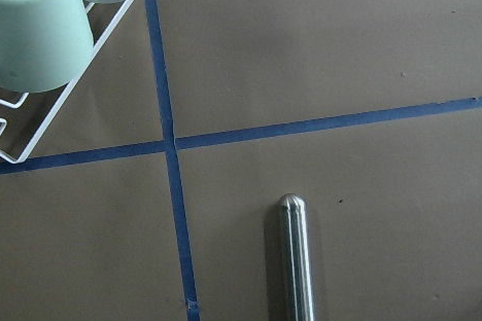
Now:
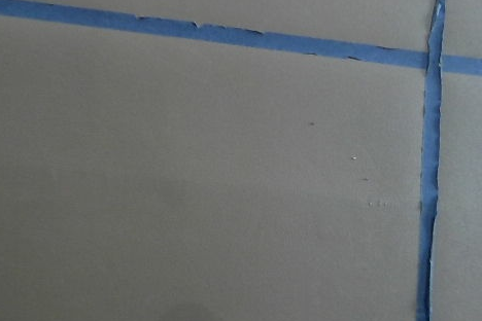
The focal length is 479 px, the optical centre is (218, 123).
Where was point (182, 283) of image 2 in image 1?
out of view
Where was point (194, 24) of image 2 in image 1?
[473, 98]
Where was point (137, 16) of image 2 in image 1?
[439, 103]
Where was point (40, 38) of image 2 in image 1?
[388, 131]
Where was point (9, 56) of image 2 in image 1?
[374, 147]
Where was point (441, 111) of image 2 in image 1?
out of view
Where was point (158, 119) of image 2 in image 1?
[468, 162]
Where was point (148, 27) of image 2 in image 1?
[448, 107]
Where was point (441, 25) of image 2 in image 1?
out of view
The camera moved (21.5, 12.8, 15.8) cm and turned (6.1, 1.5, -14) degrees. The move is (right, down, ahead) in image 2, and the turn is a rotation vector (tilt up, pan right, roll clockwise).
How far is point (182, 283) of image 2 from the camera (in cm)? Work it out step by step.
In image 1: out of view, so can't triangulate
Depth by eye ~ 23.9 cm
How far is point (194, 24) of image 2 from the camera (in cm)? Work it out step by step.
In image 1: (473, 98)
Lens distortion: small
Without the rotation = (473, 98) rotated by (-6.1, -1.5, 14) degrees = (451, 209)
Disparity in x = 451 - 194 = 257 px
Pixels from centre = 451 - 218 = 233 px
Depth = (focal length * move right - pixels from centre * move ahead) / disparity = (479 * 21.5 - 233 * 15.8) / 257 = (10298.5 - 3681.4) / 257 = 6617.1 / 257 = 25.7 cm
